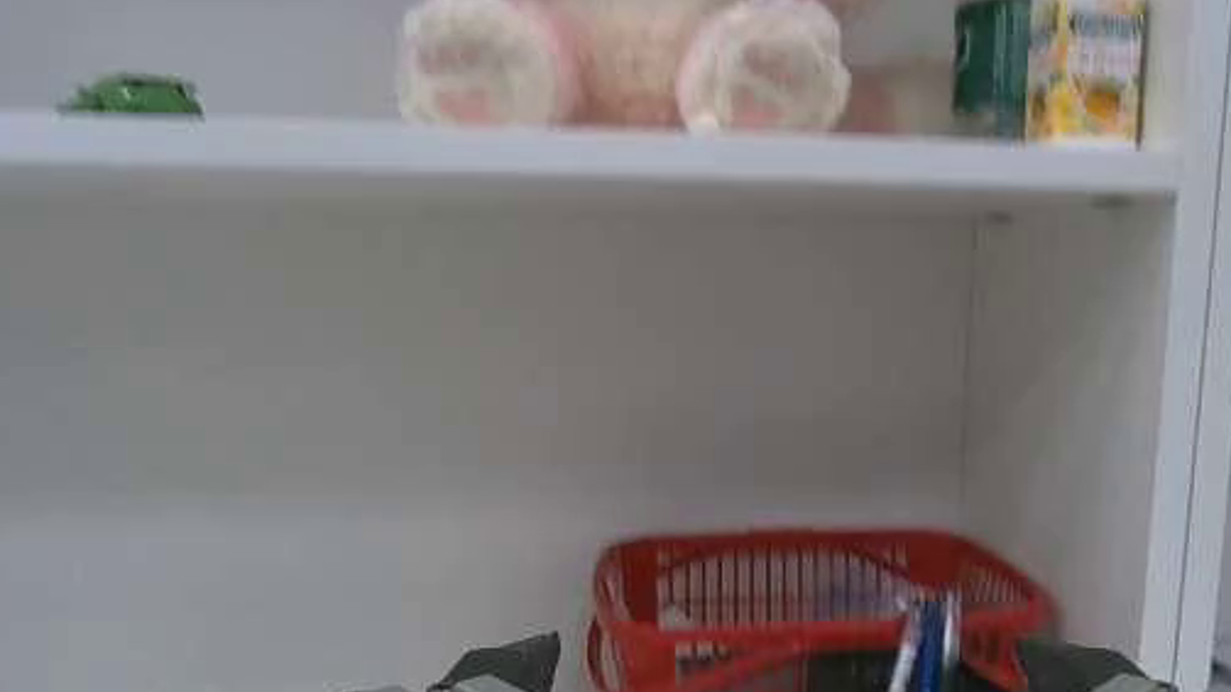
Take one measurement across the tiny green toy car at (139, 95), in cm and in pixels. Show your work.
Physical size ≈ 4.8 cm
Edge pixels: (75, 93), (197, 97)
Size in the image = √((197 − 75)² + (97 − 93)²) = 122 px
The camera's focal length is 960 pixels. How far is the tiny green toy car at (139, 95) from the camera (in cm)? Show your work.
Distance from the camera = focal length × physical size / size in the image = 960 × 4.8 / 122 = 37.8 cm
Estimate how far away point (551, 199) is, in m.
0.493
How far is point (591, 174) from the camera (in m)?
0.379
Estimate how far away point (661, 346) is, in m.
0.633
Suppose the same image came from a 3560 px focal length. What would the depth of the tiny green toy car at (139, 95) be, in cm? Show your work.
Distance from the camera = focal length × physical size / size in the image = 3560 × 4.8 / 122 = 140.1 cm
